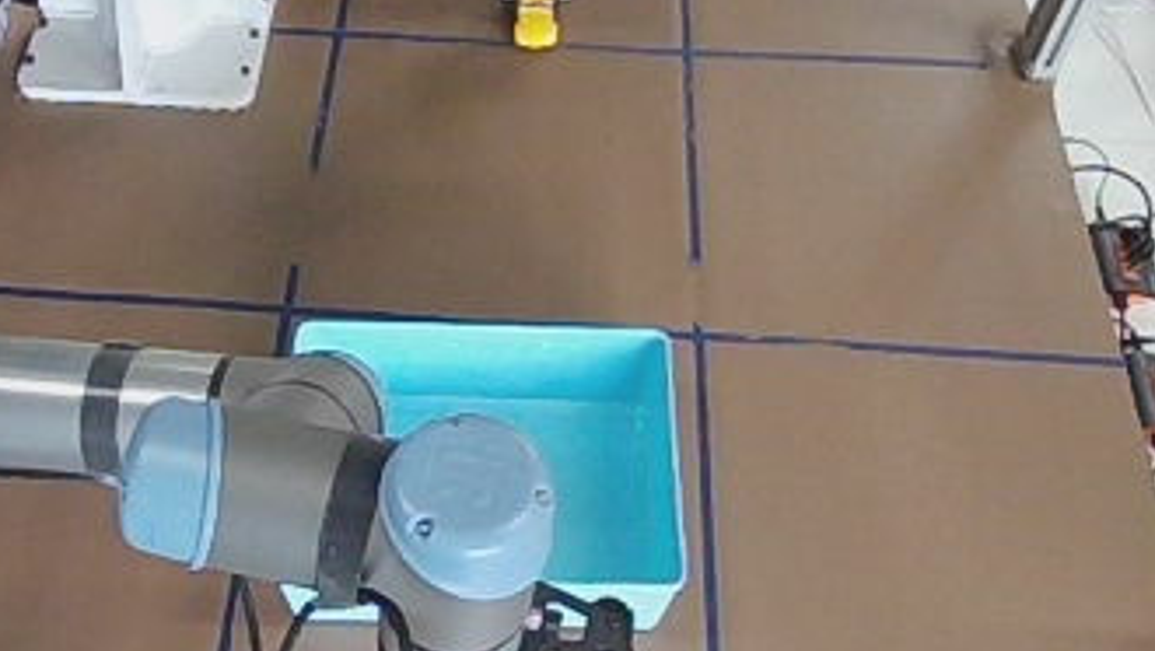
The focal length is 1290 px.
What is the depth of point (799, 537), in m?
1.12
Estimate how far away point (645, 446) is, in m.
1.16
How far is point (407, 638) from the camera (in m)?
0.62
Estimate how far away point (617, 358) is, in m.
1.15
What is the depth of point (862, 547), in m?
1.11
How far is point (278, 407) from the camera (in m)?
0.61
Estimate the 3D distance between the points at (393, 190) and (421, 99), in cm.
13.8
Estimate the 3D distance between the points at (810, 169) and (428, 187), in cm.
40.3
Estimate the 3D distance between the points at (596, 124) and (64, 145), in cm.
57.2
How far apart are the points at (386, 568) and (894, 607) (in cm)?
65.9
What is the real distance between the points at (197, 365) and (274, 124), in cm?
73.6
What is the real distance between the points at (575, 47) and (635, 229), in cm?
27.4
